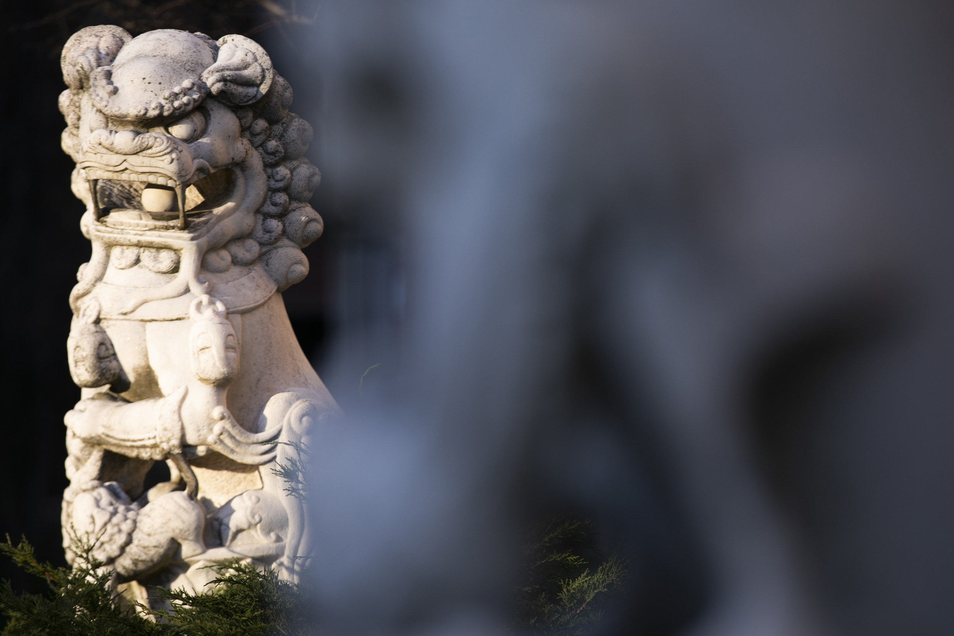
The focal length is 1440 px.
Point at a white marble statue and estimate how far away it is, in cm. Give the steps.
Pixel: (188, 307)
Edge pixels: (178, 31), (193, 588)
Size in pixels = √((193 − 178)² + (588 − 31)²) = 557 px
Real size ≈ 115.0 cm
Distance = focal length × real size / size in pixels = 1440 × 115.0 / 557 = 297.3 cm
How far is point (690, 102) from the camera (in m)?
2.32
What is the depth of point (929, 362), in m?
2.16
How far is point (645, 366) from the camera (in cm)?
242.6
